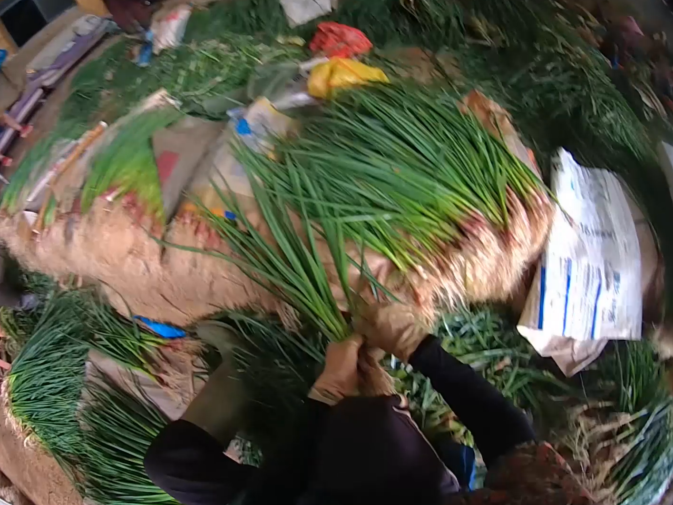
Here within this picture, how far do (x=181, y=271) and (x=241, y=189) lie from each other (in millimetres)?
247

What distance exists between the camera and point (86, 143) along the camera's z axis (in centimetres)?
80.5

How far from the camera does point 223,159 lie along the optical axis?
2.255 ft

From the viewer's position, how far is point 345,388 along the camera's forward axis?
1.327 feet

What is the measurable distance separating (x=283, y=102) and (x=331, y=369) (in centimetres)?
99.8

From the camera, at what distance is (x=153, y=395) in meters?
0.72

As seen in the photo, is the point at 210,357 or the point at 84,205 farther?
the point at 210,357

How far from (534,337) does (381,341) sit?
1.460 feet

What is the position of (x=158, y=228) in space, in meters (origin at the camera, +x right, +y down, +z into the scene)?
(-0.428, -0.060, 0.611)

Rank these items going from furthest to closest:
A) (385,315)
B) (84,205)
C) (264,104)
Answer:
(264,104), (84,205), (385,315)

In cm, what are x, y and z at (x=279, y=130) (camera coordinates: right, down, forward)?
(-15.2, -33.8, 74.6)

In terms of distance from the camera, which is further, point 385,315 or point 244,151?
point 244,151

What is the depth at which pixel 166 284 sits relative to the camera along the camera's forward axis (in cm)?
63.7

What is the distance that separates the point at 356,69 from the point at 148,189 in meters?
0.99

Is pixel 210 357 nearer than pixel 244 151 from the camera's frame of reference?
No

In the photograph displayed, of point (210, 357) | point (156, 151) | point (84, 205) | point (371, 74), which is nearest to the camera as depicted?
point (84, 205)

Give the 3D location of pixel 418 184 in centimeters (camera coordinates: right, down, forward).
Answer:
(17.7, -14.5, 59.8)

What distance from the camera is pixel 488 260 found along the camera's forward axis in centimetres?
55.5

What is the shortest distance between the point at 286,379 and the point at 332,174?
0.48 meters

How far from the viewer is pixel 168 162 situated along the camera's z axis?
0.66 meters

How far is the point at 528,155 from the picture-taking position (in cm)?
72.3

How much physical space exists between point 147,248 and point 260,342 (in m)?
0.37

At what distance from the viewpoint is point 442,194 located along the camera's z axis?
0.59m
